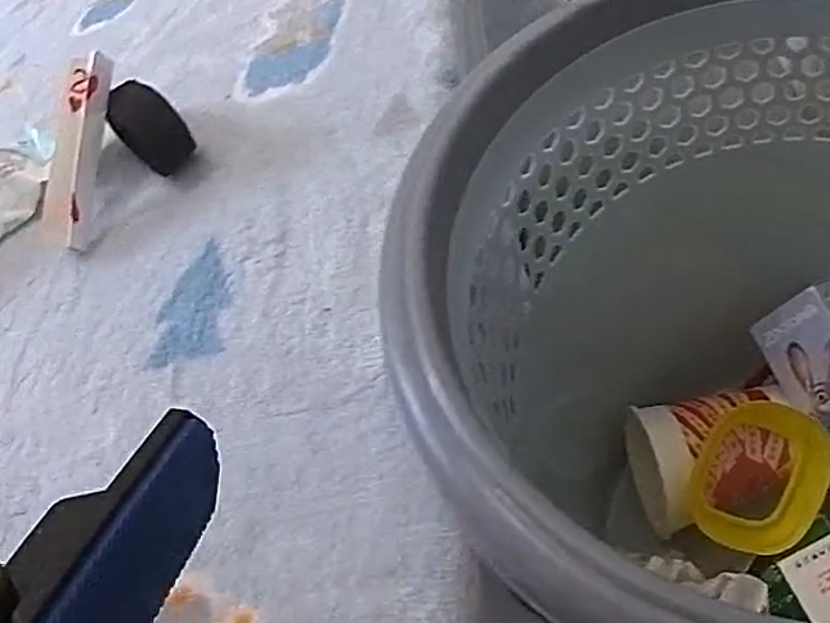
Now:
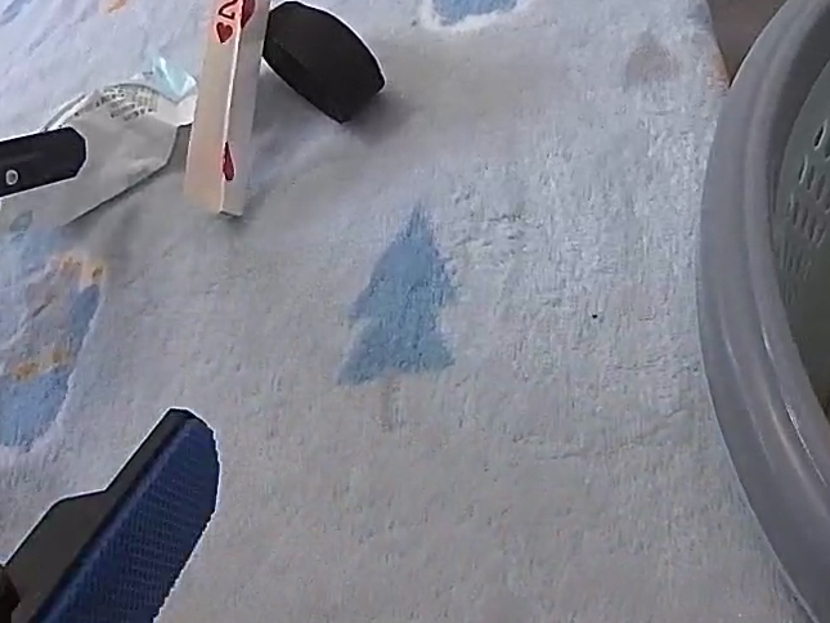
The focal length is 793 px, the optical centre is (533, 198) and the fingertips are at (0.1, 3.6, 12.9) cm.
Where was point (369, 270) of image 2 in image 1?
[172, 287]
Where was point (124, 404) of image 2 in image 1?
out of view
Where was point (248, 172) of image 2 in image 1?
[92, 217]
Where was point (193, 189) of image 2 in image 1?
[48, 231]
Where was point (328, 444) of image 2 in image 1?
[134, 416]
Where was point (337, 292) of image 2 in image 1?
[149, 304]
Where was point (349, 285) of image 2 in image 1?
[157, 298]
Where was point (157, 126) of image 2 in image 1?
[26, 183]
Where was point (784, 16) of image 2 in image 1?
[480, 67]
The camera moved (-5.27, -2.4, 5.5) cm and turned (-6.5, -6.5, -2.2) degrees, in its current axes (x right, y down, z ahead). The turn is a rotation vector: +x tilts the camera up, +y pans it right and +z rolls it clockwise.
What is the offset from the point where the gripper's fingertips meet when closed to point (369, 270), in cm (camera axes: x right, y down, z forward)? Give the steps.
Same point in image 1: (172, 287)
Lens distortion: too large to triangulate
Estimated depth ≈ 22.4 cm
Right of the camera = (x - centre x) · depth / focal length = (369 - 533) · 22.4 / 793 = -4.6 cm
Down from the camera = (y - centre y) · depth / focal length = (270 - 198) · 22.4 / 793 = 2.0 cm
From the fingertips = (right, down, depth) - fingertips = (-4.6, 2.0, 22.4) - (0.1, 3.6, 12.9) = (-4.7, -1.6, 9.5) cm
Would closing now pinch that exact spot? no
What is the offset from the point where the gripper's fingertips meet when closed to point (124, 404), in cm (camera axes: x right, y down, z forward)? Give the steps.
Same point in image 1: out of view, so can't triangulate
Estimated depth ≈ 21.6 cm
Right of the camera ≈ -12.7 cm
Down from the camera ≈ 6.4 cm
From the fingertips = (right, down, depth) - fingertips = (-12.7, 6.4, 21.6) - (0.1, 3.6, 12.9) = (-12.8, 2.8, 8.7) cm
Would closing now pinch that exact spot? no
